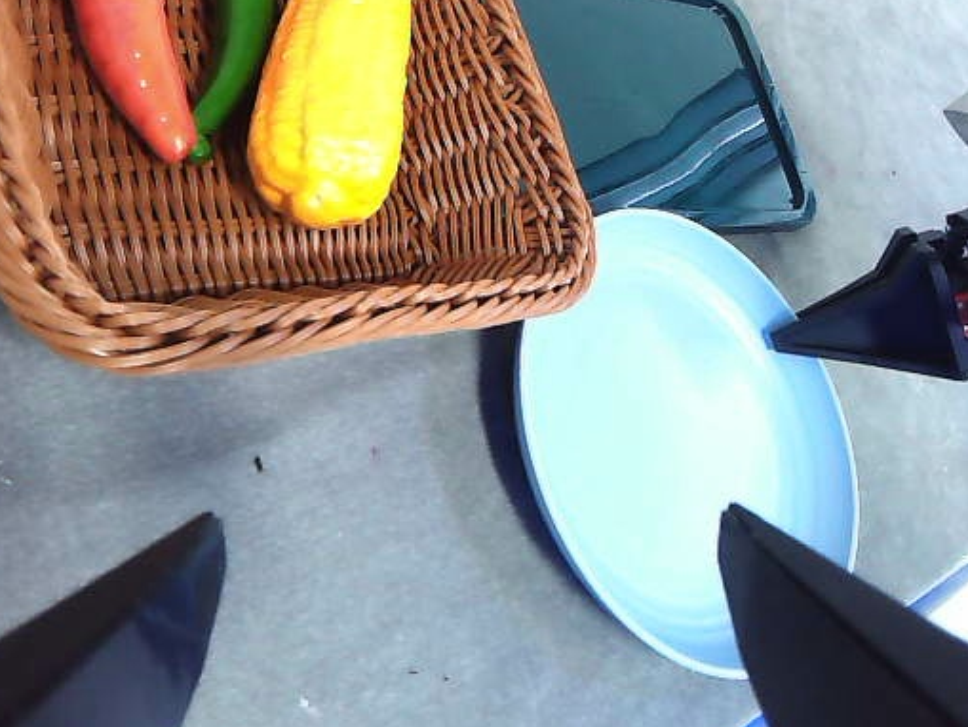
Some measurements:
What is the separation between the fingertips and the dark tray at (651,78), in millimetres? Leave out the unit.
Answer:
408
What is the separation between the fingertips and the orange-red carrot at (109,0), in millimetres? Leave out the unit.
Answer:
217
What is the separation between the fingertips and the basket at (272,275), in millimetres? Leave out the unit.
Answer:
190
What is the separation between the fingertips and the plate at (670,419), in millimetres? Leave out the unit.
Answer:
285
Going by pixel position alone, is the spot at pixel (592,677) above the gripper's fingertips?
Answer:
no
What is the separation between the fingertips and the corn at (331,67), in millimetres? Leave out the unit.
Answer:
192
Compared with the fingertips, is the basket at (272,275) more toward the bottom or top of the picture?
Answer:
top
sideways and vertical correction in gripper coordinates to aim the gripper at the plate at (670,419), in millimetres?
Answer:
88 to the right, 107 down
